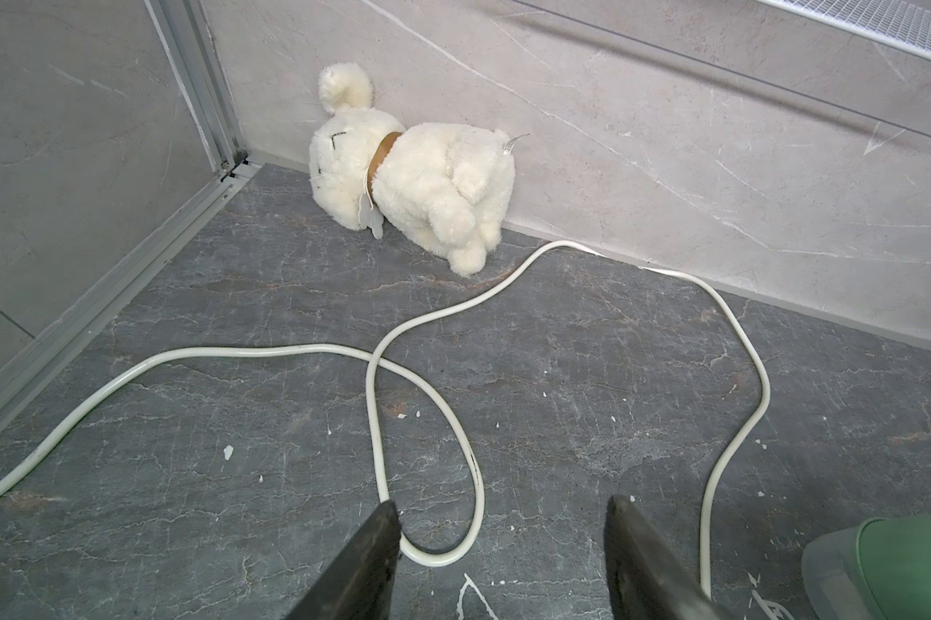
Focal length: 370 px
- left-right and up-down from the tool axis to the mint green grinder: 0.271 m right / 0.171 m down
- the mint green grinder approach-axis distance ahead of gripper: 0.078 m
